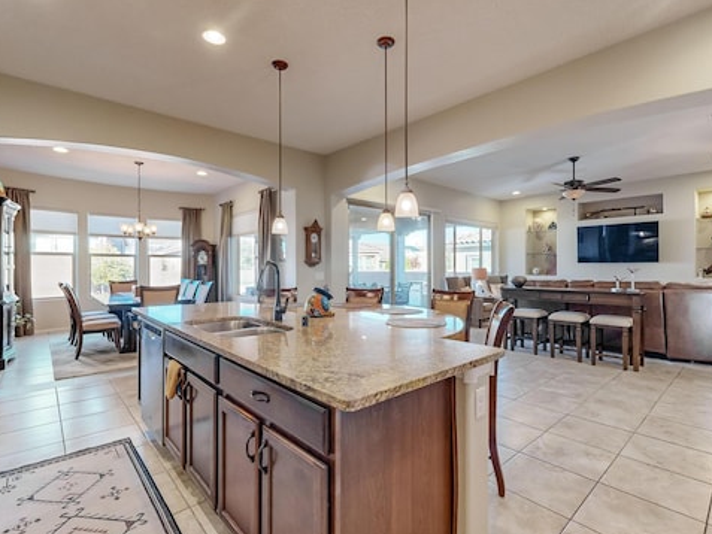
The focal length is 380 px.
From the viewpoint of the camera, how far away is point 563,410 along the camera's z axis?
302 centimetres

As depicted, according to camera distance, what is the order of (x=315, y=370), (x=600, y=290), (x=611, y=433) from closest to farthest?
(x=315, y=370) → (x=611, y=433) → (x=600, y=290)

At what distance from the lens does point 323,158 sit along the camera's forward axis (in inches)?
233

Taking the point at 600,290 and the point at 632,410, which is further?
the point at 600,290

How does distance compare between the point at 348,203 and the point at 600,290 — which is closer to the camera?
the point at 600,290

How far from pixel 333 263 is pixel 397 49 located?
342 centimetres

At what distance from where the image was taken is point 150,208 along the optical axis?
8743 millimetres

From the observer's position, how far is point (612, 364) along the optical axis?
4307mm

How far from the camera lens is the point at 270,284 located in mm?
6446

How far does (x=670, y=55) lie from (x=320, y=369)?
3.17 metres

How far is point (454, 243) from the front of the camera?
8.37m

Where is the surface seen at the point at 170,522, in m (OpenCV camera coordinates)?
(-0.89, 1.26, 1.97)

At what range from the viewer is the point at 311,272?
5.88 metres

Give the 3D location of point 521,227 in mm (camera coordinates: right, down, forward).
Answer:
(4180, -994, 9003)

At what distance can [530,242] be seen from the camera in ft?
29.6

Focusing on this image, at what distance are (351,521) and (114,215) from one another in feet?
29.2

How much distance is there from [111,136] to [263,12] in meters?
2.46

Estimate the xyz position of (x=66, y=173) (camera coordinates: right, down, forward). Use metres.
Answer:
(-5.19, -1.70, 7.46)

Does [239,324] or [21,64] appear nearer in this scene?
[239,324]

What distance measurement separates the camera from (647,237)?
6828 mm

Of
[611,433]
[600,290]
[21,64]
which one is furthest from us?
[600,290]

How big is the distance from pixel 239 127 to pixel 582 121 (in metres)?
3.81

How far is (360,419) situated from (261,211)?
20.5 ft
